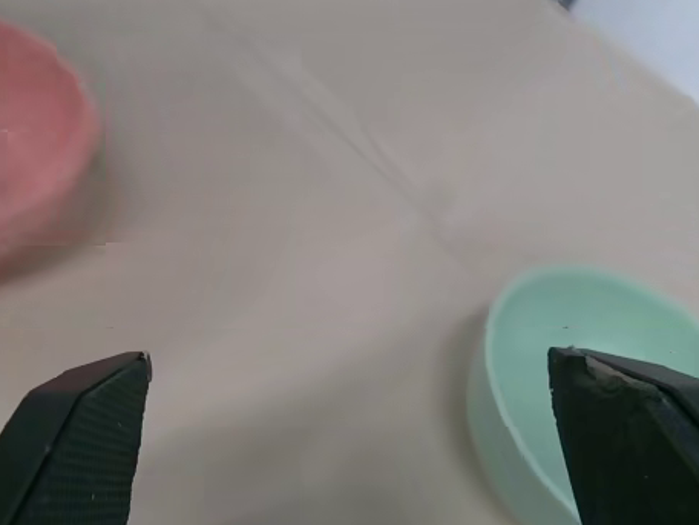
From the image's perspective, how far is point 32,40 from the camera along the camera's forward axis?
27.8cm

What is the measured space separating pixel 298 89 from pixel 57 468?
372 millimetres

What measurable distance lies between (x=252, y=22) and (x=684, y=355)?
350mm

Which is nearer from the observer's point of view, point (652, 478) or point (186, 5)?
point (652, 478)

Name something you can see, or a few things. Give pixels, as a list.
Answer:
- green bowl [520,381]

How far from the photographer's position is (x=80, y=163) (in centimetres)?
24.5

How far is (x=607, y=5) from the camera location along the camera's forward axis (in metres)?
0.797

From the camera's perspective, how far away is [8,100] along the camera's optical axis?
27.6 centimetres

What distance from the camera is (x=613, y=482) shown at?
0.080m

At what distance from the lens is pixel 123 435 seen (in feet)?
0.277

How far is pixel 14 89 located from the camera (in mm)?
276

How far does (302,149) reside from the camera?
368 millimetres

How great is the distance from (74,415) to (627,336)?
0.944 ft

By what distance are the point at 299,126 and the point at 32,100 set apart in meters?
0.159

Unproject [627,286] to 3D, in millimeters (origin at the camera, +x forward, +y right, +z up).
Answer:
(301, 133, -12)

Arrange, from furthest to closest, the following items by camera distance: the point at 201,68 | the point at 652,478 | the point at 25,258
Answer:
1. the point at 201,68
2. the point at 25,258
3. the point at 652,478

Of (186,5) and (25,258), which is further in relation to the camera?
(186,5)

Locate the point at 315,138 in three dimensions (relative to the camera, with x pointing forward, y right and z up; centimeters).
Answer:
(38.0, -2.2, 7.6)
